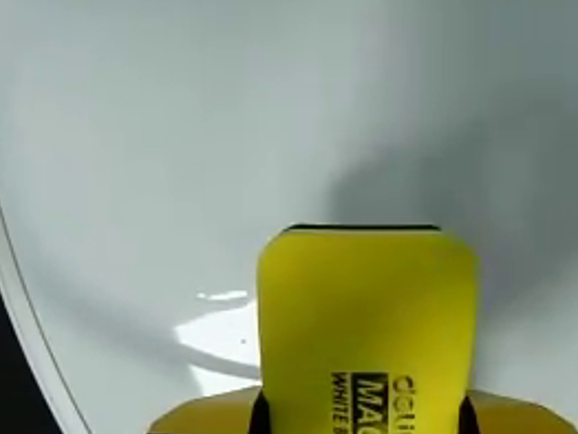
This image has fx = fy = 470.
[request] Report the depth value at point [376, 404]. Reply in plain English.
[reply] It's about 9.2 cm away.
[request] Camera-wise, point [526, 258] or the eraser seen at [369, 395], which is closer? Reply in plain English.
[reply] That's the eraser seen at [369, 395].
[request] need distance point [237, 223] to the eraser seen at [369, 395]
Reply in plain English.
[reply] They're about 8.7 cm apart.
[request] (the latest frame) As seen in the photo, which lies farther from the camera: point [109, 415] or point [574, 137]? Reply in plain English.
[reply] Point [109, 415] is deeper.
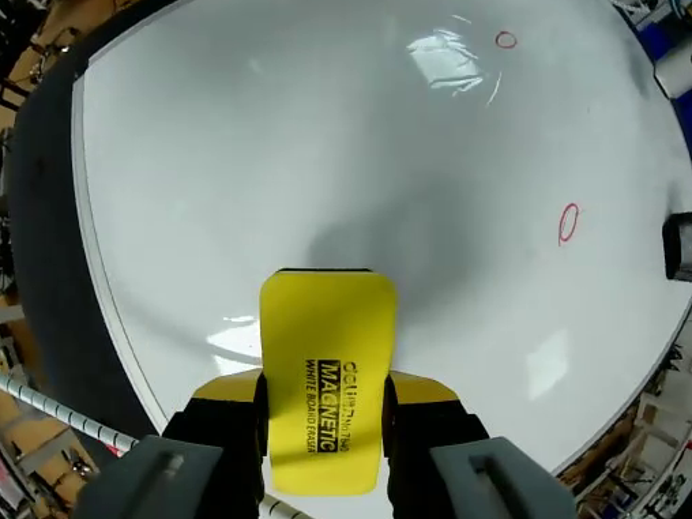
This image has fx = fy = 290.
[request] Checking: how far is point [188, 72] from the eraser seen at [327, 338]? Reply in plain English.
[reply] It's about 20.4 cm.
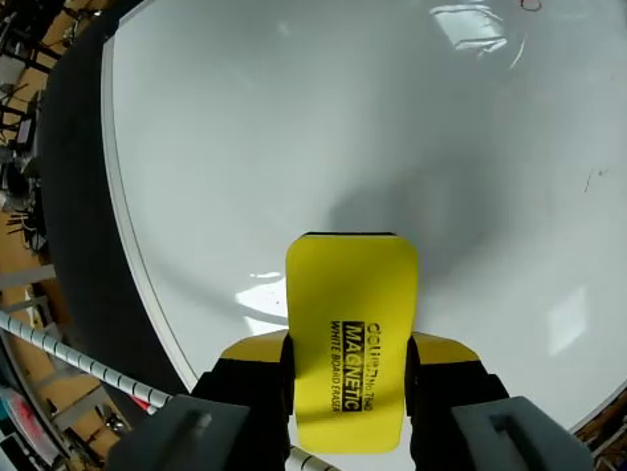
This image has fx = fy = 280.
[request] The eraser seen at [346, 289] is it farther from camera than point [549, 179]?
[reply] no
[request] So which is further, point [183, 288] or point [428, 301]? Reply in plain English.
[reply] It's point [183, 288].
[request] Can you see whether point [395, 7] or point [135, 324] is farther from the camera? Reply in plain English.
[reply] Point [135, 324] is the more distant one.
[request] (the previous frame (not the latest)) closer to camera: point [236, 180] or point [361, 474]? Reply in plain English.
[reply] Closer: point [361, 474]
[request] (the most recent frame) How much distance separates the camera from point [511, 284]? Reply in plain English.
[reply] Close to 14.5 cm.
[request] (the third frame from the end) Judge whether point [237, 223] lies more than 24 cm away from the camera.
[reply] no
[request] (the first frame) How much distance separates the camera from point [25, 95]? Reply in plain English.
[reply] It's 18.0 cm away.
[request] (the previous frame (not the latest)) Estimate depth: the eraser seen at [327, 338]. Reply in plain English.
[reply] It's 9.3 cm away.
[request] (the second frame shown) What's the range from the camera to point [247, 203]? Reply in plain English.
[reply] Estimated at 15.9 cm.
